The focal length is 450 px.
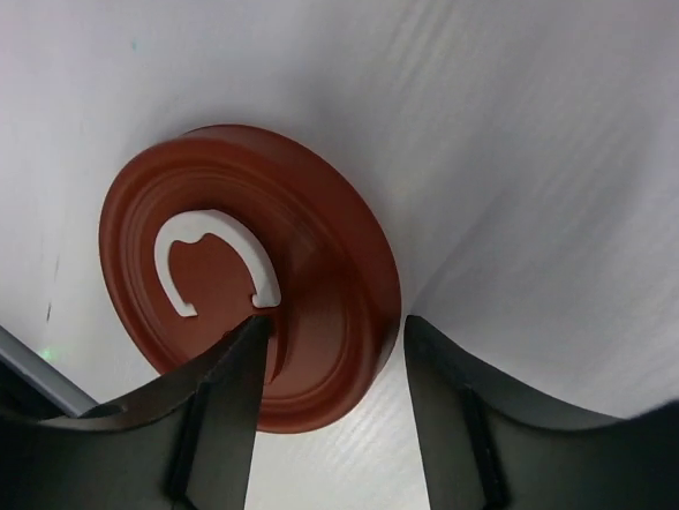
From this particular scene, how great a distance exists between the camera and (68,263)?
0.212 metres

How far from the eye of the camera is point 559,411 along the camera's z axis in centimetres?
7.0

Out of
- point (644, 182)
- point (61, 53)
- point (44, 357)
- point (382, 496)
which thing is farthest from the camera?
point (44, 357)

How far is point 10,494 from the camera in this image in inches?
1.47

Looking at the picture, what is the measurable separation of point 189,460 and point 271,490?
17.6 cm

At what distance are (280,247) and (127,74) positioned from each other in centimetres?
8.2

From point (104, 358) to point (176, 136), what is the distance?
139 millimetres

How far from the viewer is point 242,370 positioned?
107 mm

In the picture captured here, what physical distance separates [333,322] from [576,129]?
85mm

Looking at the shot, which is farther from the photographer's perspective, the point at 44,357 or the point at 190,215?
the point at 44,357

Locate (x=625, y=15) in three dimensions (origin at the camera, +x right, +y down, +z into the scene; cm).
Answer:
(6.2, -5.2, 9.8)

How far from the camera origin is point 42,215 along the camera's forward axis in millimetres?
205

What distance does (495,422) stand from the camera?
0.207ft

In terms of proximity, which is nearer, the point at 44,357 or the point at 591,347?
the point at 591,347

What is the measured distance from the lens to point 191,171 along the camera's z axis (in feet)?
0.463

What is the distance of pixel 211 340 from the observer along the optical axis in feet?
0.548

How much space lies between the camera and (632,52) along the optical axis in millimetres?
100

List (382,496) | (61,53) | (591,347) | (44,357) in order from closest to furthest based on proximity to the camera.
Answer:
(591,347) → (61,53) → (382,496) → (44,357)

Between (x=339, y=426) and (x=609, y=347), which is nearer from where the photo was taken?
(x=609, y=347)

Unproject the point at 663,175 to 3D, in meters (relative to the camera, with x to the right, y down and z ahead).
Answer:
(0.077, -0.019, 0.106)

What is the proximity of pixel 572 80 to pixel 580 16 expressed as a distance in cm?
1.3

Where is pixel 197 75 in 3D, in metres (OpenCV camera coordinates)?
(-0.045, -0.057, 0.145)

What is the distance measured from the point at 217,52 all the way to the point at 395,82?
2.25 inches
